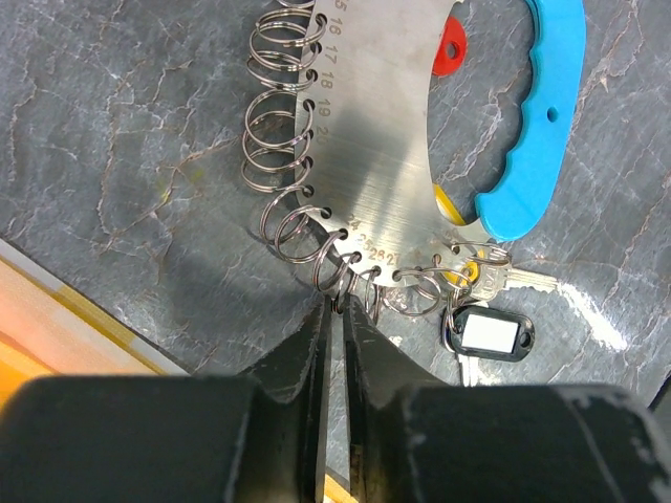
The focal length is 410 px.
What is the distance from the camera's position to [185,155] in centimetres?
13.4

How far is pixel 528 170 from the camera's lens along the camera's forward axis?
173 millimetres

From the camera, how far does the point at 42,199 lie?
0.400 feet

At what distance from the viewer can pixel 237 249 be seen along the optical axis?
14.2 centimetres

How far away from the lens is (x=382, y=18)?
14.7cm

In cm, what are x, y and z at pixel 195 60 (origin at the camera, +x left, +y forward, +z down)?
(4.7, 13.2, -6.2)

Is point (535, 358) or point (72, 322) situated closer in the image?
point (72, 322)

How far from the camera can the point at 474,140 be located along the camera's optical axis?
0.559 feet

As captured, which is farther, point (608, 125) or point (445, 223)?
point (608, 125)

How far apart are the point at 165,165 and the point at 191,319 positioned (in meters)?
0.05

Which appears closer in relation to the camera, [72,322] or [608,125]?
[72,322]

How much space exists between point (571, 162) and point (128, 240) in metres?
0.19

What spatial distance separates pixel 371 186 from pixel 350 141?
17 mm

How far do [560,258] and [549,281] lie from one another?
0.01 meters

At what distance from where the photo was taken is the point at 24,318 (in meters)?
0.12

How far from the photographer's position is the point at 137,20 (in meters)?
0.13

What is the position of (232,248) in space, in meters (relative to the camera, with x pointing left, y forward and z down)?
(0.038, 0.142, -0.001)

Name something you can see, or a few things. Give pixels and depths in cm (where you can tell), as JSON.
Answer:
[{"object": "white tag", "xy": [493, 333], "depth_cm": 17.9}, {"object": "cyan-blue handle", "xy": [535, 126], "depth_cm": 17.3}, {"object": "keyring", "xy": [367, 136]}]
